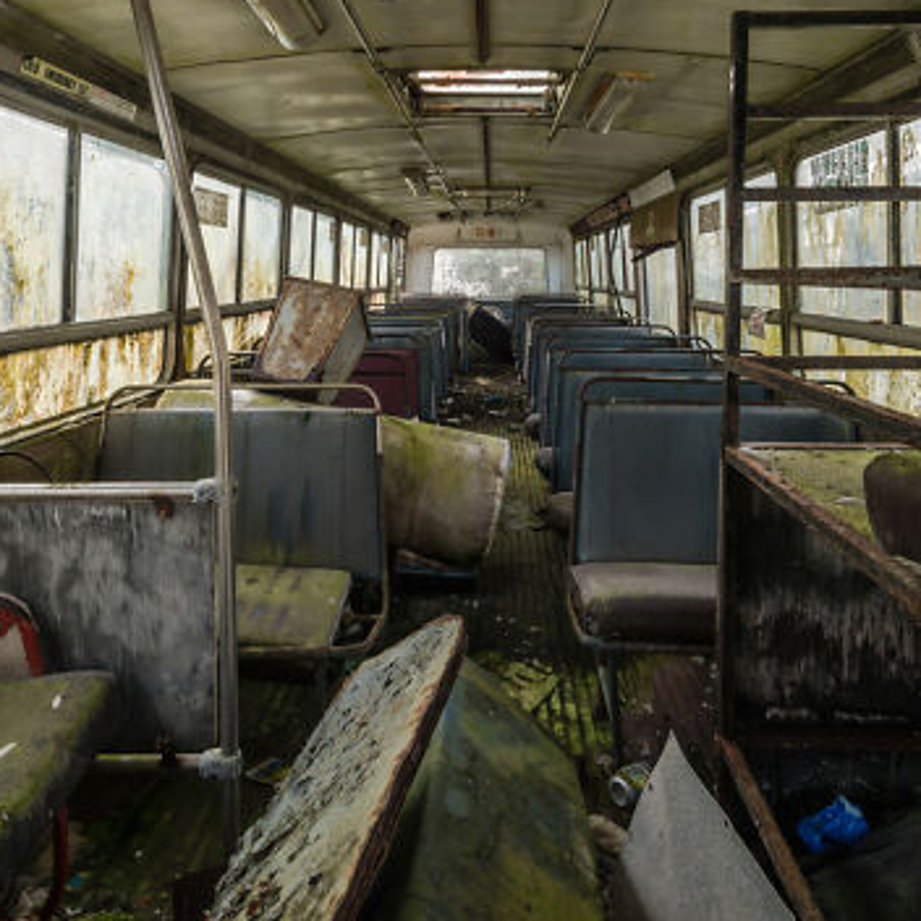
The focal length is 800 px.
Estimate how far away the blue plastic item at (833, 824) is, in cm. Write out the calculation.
Opposite edges: (803, 849), (863, 809)
Real size: about 20.0 cm
Apparent size = sqrt((863 - 803)^2 + (849 - 809)^2) = 72 px
Depth = focal length * real size / apparent size = 800 * 20.0 / 72 = 222.2 cm
